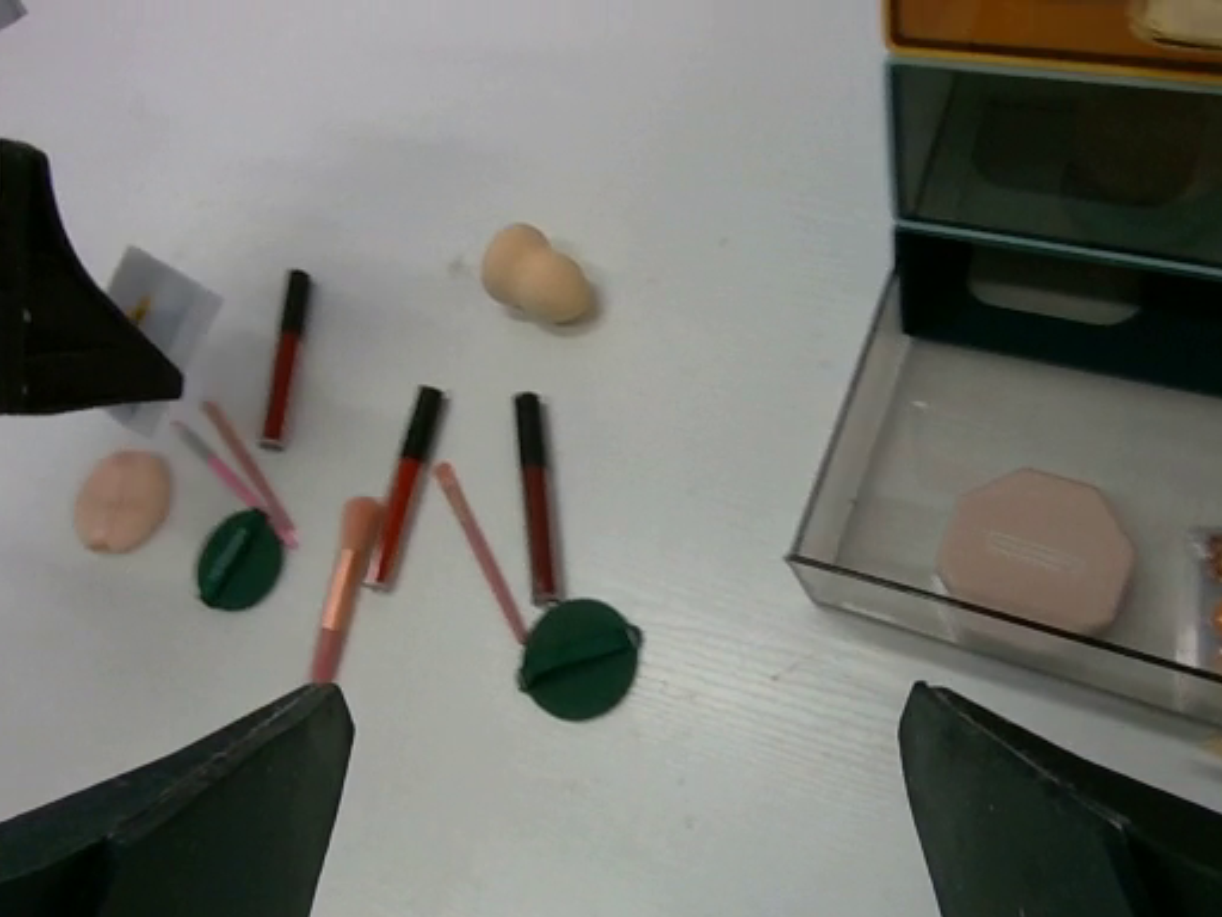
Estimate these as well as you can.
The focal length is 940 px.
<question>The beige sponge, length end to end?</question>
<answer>2.2 inches</answer>
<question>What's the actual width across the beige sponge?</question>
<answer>1.5 inches</answer>
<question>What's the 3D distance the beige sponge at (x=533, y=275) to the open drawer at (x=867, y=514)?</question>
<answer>7.4 inches</answer>
